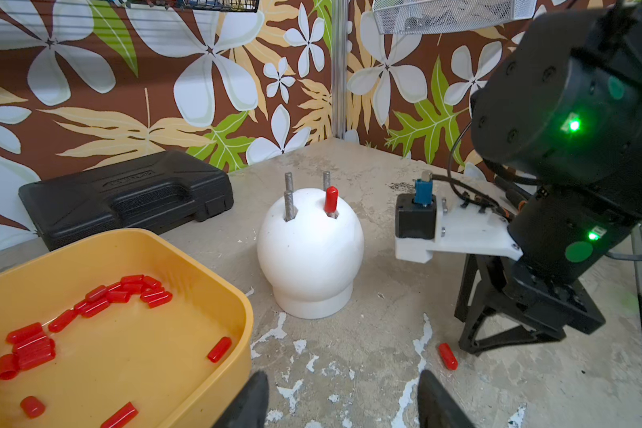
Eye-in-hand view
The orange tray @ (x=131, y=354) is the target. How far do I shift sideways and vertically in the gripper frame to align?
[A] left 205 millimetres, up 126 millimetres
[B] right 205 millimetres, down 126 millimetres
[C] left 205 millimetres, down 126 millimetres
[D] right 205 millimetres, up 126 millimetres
[C] left 205 millimetres, down 126 millimetres
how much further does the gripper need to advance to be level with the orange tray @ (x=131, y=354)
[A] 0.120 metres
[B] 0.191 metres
[A] 0.120 metres
